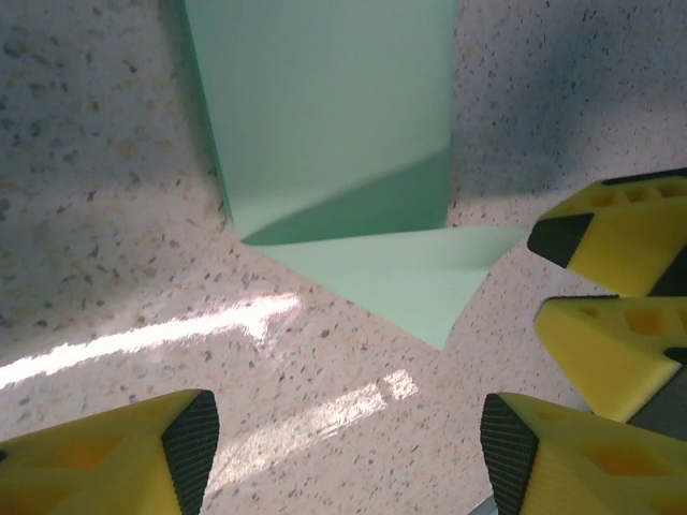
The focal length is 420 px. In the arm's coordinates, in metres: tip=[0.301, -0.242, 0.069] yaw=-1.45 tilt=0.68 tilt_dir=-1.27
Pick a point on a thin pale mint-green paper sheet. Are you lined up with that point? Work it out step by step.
Thin pale mint-green paper sheet: pixel (327, 93)
Going straight down, the gripper lands at: (238, 313)
Gap right in the image ≈ 0.036 m
Gap up in the image ≈ 0.067 m
Image right, in the arm's axes = (cos(yaw), sin(yaw)) = (cos(-1.45), sin(-1.45)) = (0.121, -0.993)
Image up, in the arm's axes = (-sin(yaw), cos(yaw)) = (0.993, 0.121)
Move = gap right × image right + gap up × image up = 0.036 × (0.121, -0.993) + 0.067 × (0.993, 0.121) = (0.071, -0.028) m
Target = tip + move = (0.301, -0.242) + (0.071, -0.028) = (0.372, -0.270) m
Length of the move = √(0.071² + (-0.028)²) = 0.076 m
Lined up (within 0.02 m)? 0.076 ≥ 0.02, so no
